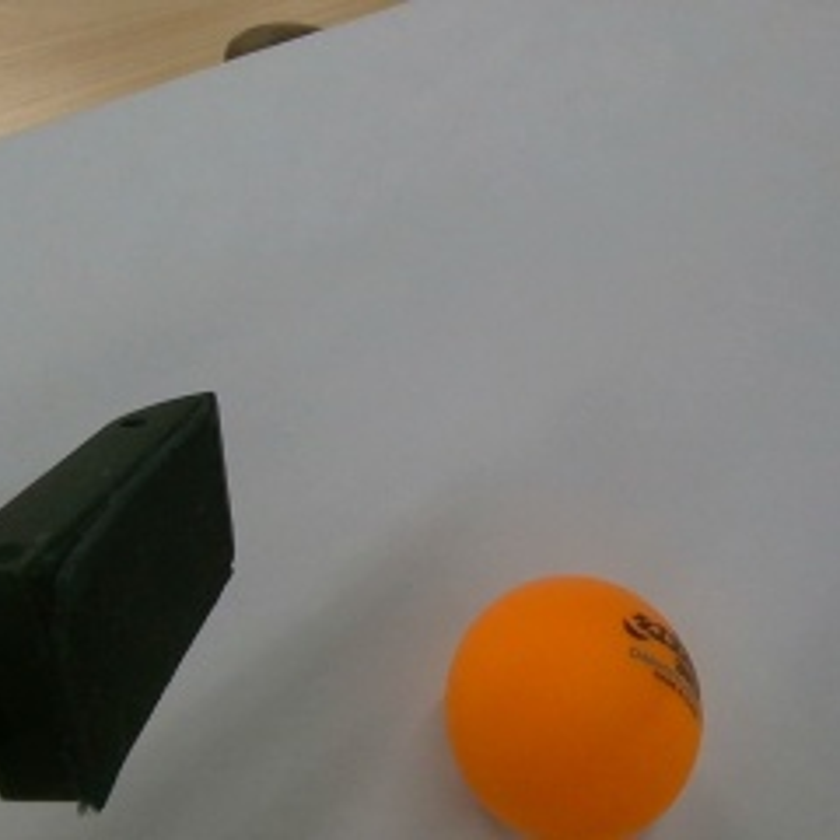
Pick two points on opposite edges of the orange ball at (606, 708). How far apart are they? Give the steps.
True size ≈ 3.7 cm
Opposite edges: (446, 708), (698, 708)
Size in the image = 698 - 446 = 252 px
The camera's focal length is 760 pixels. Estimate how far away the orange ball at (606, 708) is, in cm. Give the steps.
Distance from the camera = focal length · true size / size in the image = 760 · 3.7 / 252 = 11.2 cm
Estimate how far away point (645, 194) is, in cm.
23.3
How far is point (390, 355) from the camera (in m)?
0.18
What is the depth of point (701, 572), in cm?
16.3
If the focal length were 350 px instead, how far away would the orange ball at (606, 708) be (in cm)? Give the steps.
Distance from the camera = focal length · true size / size in the image = 350 · 3.7 / 252 = 5.1 cm
